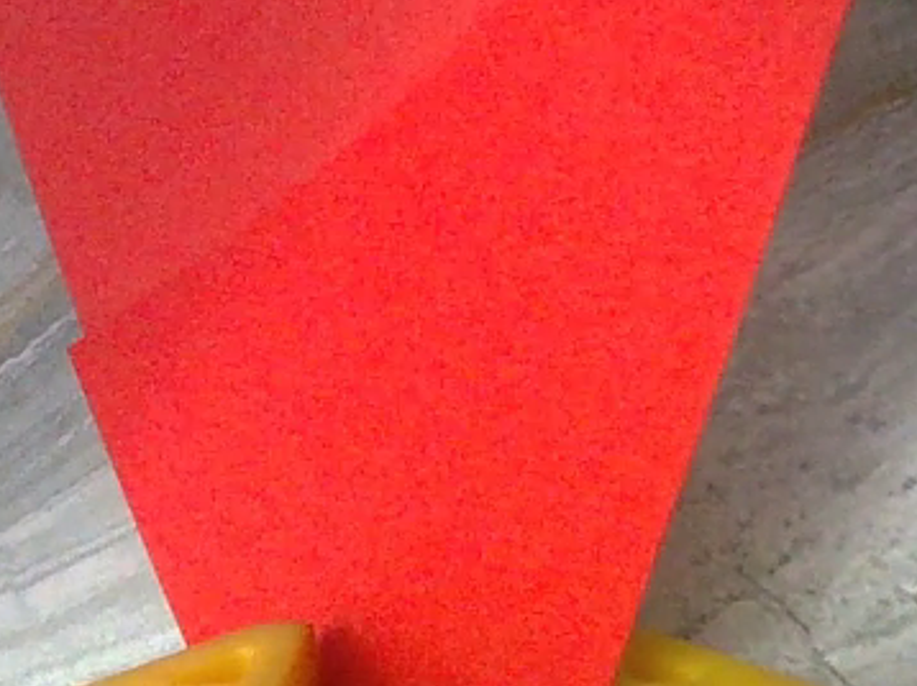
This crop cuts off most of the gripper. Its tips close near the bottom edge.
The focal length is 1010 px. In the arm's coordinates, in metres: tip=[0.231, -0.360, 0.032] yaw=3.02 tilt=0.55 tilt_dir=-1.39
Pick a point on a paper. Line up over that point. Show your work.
Paper: at (431, 195)
Spot straight below the gripper: (431, 676)
Offset right in the picture ≈ 0.002 m
Offset up in the picture ≈ 0.044 m
Picture right, in the arm's axes = (cos(yaw), sin(yaw)) = (cos(3.02), sin(3.02)) = (-0.993, 0.121)
Picture up, in the arm's axes = (-sin(yaw), cos(yaw)) = (-0.121, -0.993)
Move = offset right * picture right + offset up * picture up = 0.002 * (-0.993, 0.121) + 0.044 * (-0.121, -0.993) = (-0.007, -0.043) m
Target = tip + move = (0.231, -0.360) + (-0.007, -0.043) = (0.224, -0.403) m
Length of the move = sqrt((-0.007)^2 + (-0.043)^2) = 0.044 m
Lined up before the move (within 0.02 m)? 0.044 >= 0.02, so no
